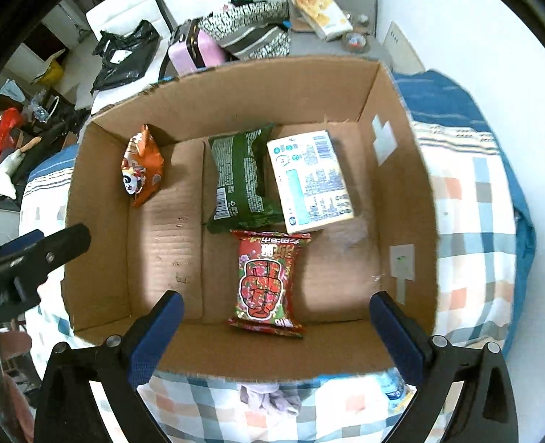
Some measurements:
- camera range to the orange panda snack bag @ <143, 167> (meters): 0.23
- farther of the green packet @ <241, 178> and the cardboard box @ <397, 163>: green packet
- the blue tube @ <394, 385> observed depth (meters): 0.20
- lens-to-purple cloth @ <270, 399> distance (meters): 0.22
- nearer item, the red snack bag @ <267, 276> vs the point at <147, 353>: point at <147, 353>
- the blue tube @ <394, 385>–the red snack bag @ <267, 276> distance (meters): 0.23
- nearer item, the yellow-white packet @ <310, 178> vs the point at <406, 82>: yellow-white packet @ <310, 178>
